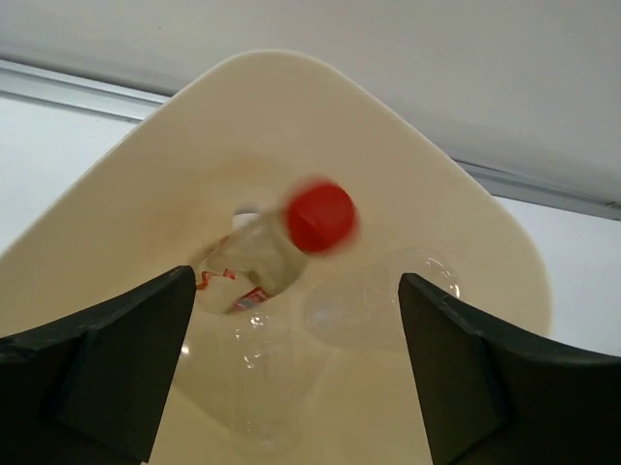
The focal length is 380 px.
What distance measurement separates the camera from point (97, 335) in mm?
83

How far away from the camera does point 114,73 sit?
1.447ft

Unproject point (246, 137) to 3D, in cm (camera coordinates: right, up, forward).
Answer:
(-3.6, 5.6, 21.5)

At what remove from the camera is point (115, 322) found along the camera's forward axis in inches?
3.59

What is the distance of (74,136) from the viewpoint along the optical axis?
0.415m

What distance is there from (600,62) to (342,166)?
1.000ft

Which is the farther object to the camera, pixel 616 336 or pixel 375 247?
pixel 616 336

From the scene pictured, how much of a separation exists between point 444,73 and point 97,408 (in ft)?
1.364

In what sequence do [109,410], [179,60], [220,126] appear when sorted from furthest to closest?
[179,60] → [220,126] → [109,410]

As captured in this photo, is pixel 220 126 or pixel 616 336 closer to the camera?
pixel 220 126

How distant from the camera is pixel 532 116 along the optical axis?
44.0 centimetres

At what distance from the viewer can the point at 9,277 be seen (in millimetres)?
132

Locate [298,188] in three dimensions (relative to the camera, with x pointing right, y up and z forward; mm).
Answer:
(-9, 34, 270)

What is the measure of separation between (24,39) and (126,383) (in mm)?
474

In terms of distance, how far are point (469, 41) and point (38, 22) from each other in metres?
0.425

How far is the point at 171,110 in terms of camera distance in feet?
0.545

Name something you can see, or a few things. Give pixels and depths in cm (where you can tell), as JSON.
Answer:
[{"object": "bin", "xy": [456, 209], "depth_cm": 21.2}, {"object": "red-capped bottle", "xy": [312, 221]}]

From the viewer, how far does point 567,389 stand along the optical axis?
0.175 ft
